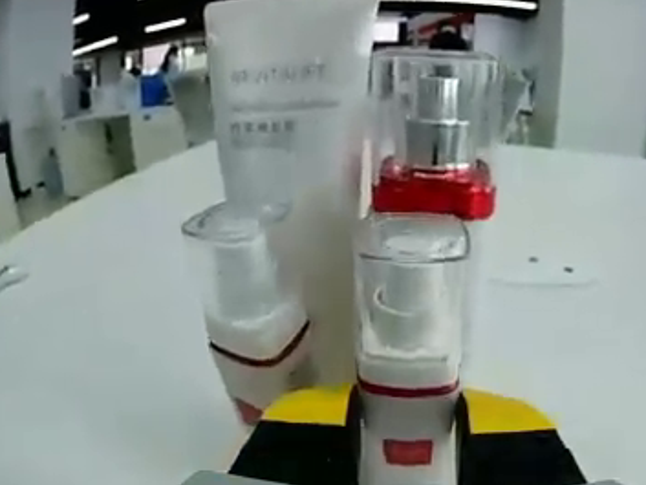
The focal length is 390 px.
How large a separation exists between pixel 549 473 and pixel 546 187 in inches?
21.34

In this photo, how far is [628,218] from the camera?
37.3 cm

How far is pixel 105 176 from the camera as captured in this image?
3147 millimetres

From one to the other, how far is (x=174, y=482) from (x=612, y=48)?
9.157 feet

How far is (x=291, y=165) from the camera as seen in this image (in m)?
0.118

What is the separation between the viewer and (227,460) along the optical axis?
0.546 feet

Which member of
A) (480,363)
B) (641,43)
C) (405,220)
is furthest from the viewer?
(641,43)

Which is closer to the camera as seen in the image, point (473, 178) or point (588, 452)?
point (473, 178)

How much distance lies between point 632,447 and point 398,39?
5096 millimetres

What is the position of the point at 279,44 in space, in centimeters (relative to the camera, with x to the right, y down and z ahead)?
(-1.6, -6.0, 10.8)

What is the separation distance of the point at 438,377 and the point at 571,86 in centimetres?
259.8

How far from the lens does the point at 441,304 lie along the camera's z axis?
9.0 centimetres

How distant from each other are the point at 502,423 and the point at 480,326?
6.82 inches

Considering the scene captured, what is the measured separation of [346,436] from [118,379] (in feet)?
0.652

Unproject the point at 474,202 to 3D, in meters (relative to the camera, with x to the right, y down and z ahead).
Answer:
(0.042, -0.011, 0.101)

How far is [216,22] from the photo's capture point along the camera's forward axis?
10.9 cm

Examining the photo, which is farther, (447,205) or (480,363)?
(480,363)

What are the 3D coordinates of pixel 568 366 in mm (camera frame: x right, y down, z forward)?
(143, 80, 192)

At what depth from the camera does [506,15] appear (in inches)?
165.75

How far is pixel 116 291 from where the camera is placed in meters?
0.313

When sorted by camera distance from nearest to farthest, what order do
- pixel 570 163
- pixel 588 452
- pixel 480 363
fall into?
1. pixel 588 452
2. pixel 480 363
3. pixel 570 163

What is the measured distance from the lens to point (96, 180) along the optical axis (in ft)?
10.148

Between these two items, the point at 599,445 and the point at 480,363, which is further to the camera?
the point at 480,363
